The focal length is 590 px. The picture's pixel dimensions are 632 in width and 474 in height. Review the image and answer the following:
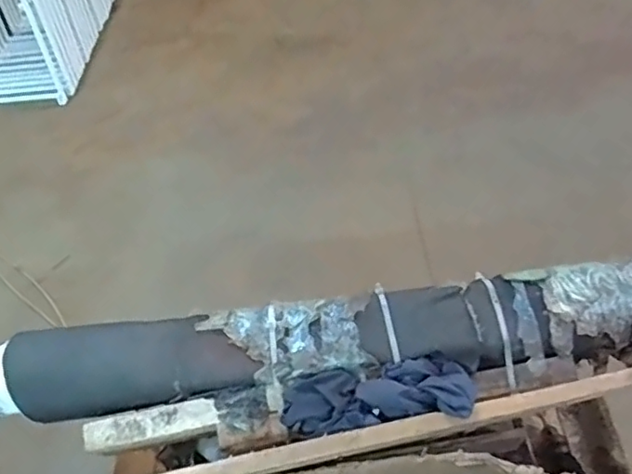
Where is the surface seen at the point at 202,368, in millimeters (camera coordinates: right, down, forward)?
(-141, 163, 736)

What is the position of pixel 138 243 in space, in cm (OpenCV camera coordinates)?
(-59.0, 2.0, 199.3)

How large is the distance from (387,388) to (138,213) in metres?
1.83

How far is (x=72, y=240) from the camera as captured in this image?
7.155ft

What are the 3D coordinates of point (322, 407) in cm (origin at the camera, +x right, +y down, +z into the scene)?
(0.9, 20.2, 69.5)

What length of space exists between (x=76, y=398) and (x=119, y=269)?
1264 mm

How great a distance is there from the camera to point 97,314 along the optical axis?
1.92m

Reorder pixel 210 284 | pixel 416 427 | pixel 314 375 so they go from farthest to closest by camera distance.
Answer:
pixel 210 284
pixel 314 375
pixel 416 427

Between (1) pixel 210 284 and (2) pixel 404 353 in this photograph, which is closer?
(2) pixel 404 353

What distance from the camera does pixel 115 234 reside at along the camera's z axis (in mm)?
2194

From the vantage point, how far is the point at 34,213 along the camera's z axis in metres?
2.33

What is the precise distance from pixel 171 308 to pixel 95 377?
1.07m

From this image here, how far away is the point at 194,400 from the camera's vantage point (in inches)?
29.88

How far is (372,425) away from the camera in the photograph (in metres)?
0.67

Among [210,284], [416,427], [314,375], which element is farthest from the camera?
[210,284]

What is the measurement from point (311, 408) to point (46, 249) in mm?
1772

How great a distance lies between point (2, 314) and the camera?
6.659 feet

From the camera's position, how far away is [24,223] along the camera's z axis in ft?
7.54

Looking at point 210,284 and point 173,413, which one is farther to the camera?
point 210,284

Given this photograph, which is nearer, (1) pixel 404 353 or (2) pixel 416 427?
(2) pixel 416 427

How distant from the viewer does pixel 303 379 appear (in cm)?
71.9

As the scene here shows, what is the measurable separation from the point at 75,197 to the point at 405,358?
6.553ft

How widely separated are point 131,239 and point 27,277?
39.8 cm
